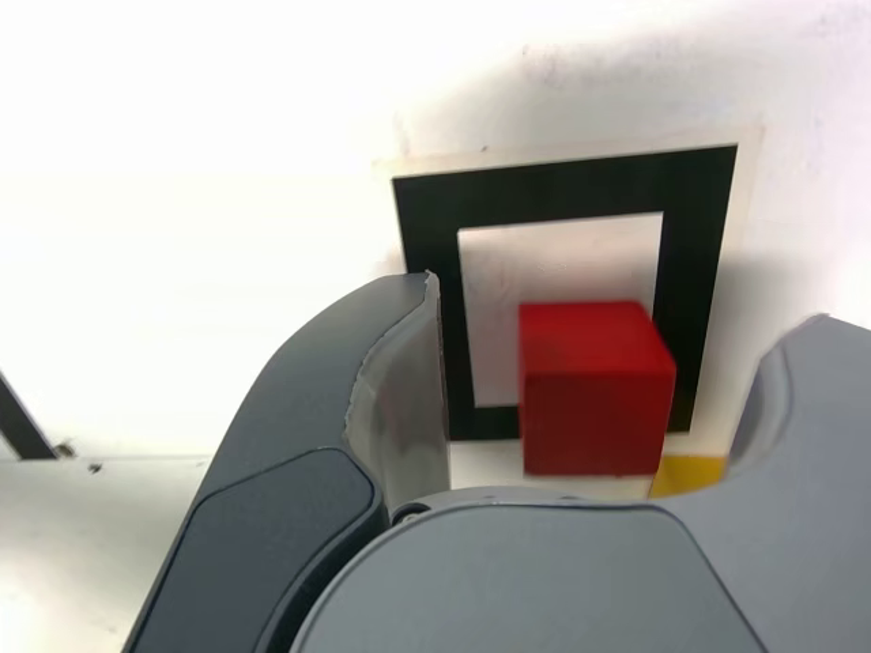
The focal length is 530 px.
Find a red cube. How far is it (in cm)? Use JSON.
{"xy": [595, 385], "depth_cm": 14.3}
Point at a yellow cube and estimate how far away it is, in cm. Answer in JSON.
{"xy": [689, 475], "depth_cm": 20.4}
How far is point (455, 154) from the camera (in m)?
0.15
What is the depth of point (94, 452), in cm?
23.1
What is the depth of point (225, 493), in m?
0.07
